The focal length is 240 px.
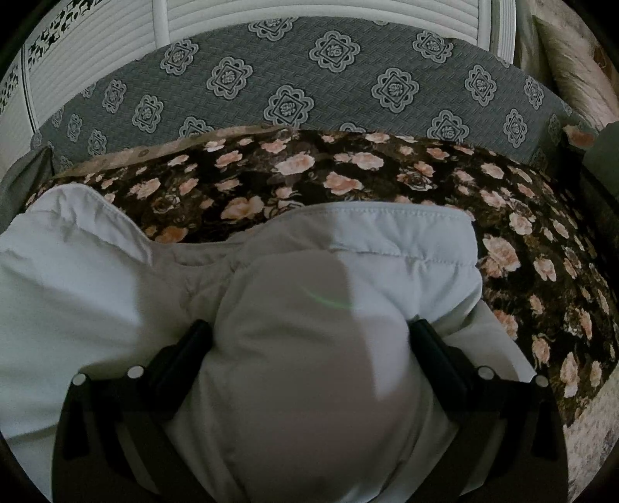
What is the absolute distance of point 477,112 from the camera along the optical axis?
11.35 inches

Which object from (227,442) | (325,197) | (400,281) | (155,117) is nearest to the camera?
(227,442)

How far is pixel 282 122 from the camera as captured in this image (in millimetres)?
341

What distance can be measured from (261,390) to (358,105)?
385 mm

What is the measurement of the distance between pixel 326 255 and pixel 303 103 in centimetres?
32.1

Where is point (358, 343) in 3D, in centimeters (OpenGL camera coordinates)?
(2.1, -3.5, -8.5)

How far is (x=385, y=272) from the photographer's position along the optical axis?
10.3 cm

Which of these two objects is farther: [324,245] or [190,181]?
[190,181]

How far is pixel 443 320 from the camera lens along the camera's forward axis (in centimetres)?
10.4

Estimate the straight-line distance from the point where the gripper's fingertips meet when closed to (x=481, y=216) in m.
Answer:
0.208

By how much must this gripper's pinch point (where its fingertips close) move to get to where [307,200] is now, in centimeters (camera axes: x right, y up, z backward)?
(0.2, 8.8, -9.4)

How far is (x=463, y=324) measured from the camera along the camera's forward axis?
10.2 cm

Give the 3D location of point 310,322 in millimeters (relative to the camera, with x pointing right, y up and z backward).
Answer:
(2, -27, -89)

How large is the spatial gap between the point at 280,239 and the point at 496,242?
205 millimetres

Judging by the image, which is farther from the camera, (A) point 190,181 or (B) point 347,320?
(A) point 190,181

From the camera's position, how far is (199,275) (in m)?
0.134

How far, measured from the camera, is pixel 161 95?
0.306 meters

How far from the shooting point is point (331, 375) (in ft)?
0.254

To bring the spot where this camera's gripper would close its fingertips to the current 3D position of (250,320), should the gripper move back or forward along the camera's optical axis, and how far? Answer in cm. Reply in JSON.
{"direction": "back", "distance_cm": 3.4}

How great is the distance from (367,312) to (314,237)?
0.138 ft

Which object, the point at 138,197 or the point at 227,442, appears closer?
the point at 227,442

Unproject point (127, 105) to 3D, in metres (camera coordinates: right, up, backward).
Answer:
(-0.361, 0.302, -0.310)

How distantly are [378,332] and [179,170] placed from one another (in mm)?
308

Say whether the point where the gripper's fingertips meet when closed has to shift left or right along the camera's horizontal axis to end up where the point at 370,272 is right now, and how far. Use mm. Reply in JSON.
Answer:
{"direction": "right", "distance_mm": 28}

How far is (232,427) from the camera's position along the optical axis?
6.8 centimetres

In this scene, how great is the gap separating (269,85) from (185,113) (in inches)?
6.19

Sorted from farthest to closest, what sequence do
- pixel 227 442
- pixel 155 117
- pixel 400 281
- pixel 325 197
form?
1. pixel 155 117
2. pixel 325 197
3. pixel 400 281
4. pixel 227 442
